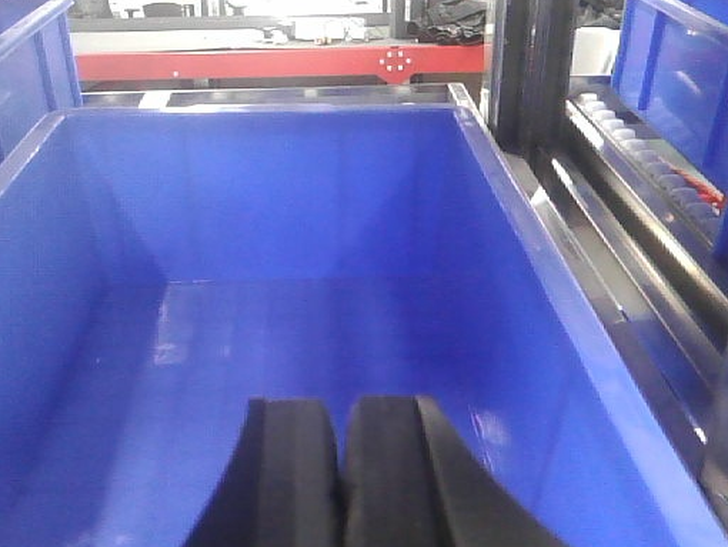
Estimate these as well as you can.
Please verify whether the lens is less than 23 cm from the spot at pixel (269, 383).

no

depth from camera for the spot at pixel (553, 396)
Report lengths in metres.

0.364 m

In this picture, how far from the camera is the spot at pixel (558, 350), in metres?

0.354 m

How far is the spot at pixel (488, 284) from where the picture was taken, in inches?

19.0 in

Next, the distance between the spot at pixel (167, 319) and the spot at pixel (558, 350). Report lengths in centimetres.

37.2 cm

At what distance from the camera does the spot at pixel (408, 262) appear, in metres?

0.669 m

